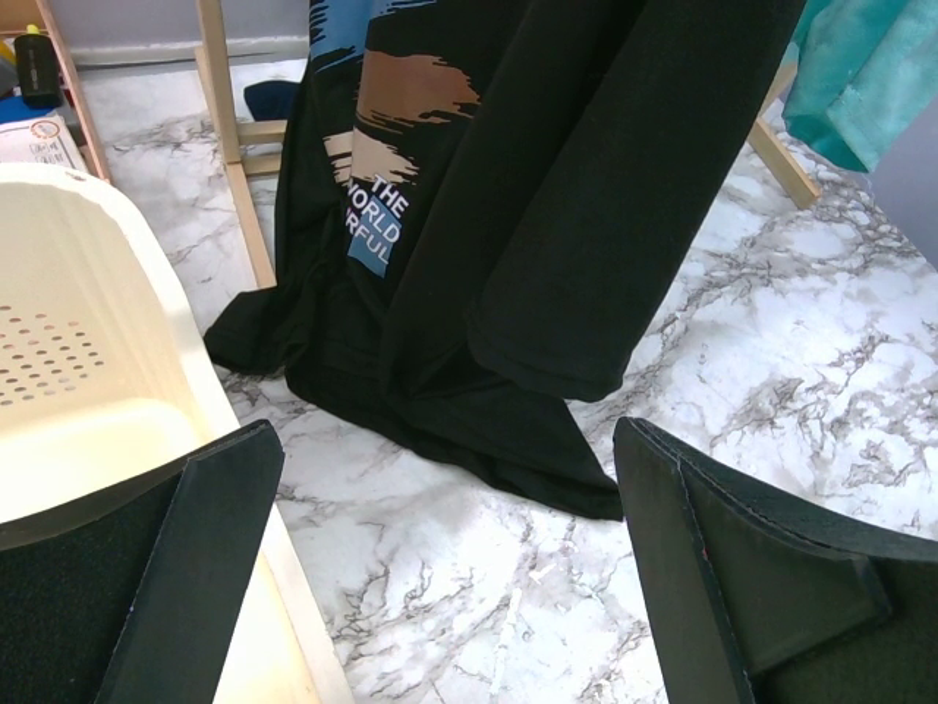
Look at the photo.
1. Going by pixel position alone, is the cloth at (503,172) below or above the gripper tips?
Above.
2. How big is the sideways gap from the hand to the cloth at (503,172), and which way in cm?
Right 2.2 centimeters.
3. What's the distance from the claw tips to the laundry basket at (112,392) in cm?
29.4 centimeters.
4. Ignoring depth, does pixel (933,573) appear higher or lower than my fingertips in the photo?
Lower.
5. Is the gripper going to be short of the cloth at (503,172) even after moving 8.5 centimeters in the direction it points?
Yep.
